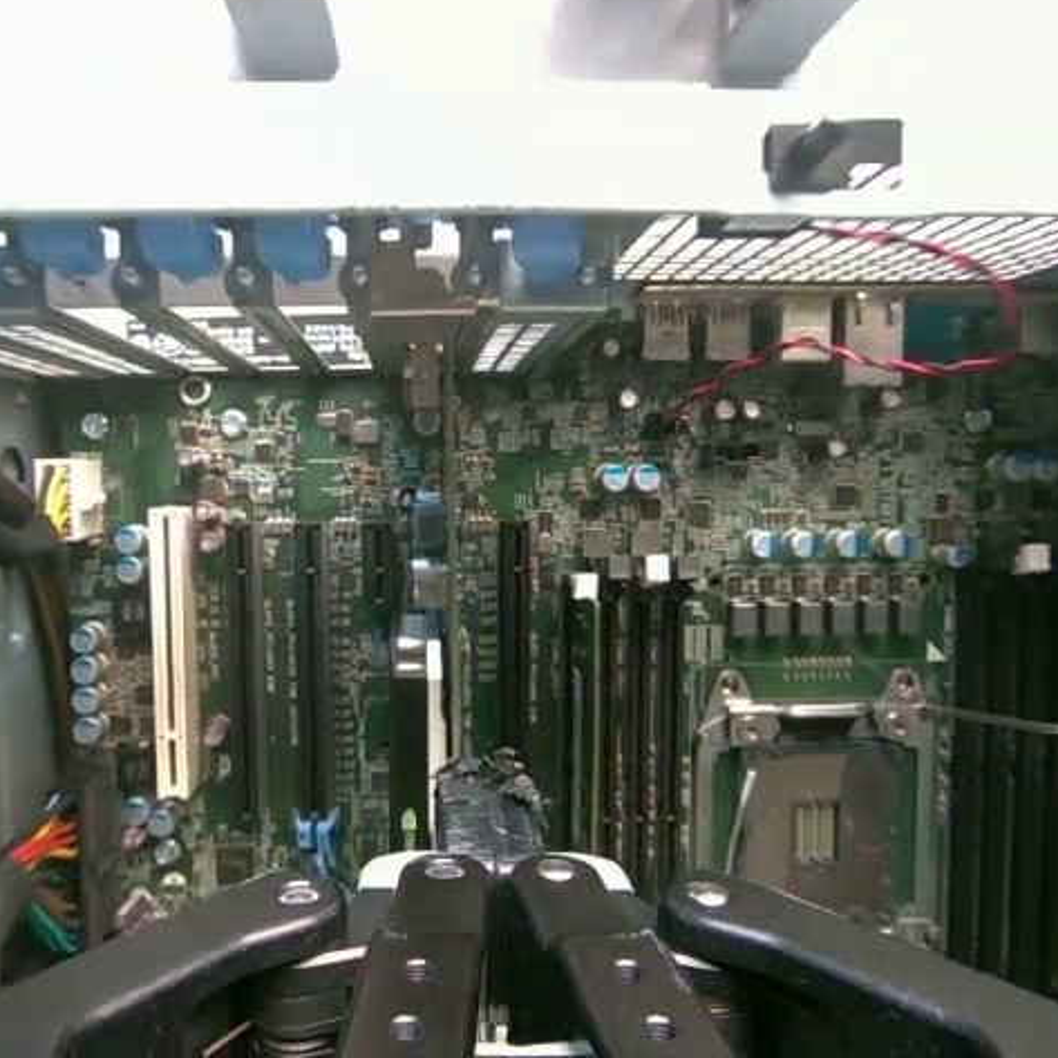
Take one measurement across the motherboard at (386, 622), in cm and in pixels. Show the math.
Actual span ~ 27.5 cm
Endpoints: (73, 615), (957, 637)
Apparent span = sqrt((957 - 73)**2 + (637 - 615)**2) = 884 px
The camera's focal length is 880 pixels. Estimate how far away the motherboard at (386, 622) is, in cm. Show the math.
Depth = focal length * actual span / apparent span = 880 * 27.5 / 884 = 27.4 cm
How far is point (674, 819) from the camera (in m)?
0.274
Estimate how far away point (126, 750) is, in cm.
26.9
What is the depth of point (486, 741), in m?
0.273
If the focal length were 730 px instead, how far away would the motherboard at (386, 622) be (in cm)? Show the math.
Depth = focal length * actual span / apparent span = 730 * 27.5 / 884 = 22.7 cm
